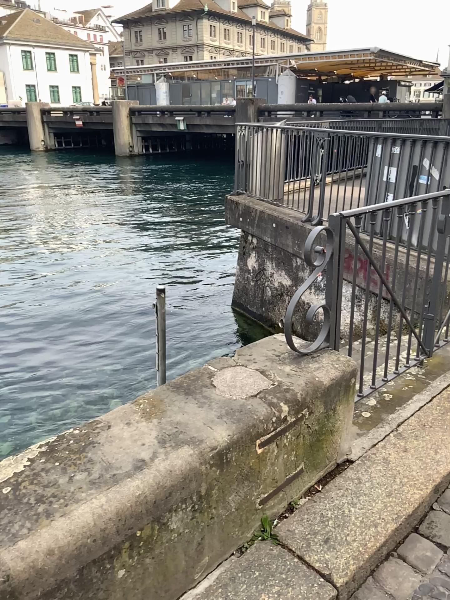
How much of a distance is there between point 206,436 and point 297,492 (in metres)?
0.60

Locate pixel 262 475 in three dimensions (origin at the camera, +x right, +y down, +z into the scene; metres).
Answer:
(0.14, 0.65, 1.77)

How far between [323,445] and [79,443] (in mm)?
1020

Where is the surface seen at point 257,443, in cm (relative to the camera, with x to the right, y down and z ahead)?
(11, 51, 170)

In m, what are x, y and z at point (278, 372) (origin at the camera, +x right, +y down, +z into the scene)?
(0.22, 0.31, 1.97)

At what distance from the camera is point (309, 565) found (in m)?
1.67

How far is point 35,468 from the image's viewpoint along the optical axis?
142 centimetres

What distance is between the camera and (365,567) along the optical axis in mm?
1731

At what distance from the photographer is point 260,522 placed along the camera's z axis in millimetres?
1789

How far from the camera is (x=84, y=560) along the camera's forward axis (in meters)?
1.25

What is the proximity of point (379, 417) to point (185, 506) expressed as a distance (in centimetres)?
131

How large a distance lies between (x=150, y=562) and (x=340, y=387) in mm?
986

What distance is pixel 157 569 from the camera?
1.47m

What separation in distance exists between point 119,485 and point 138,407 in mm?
368

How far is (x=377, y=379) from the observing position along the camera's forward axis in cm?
279

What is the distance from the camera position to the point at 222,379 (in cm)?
190

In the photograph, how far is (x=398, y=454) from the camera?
86.4 inches
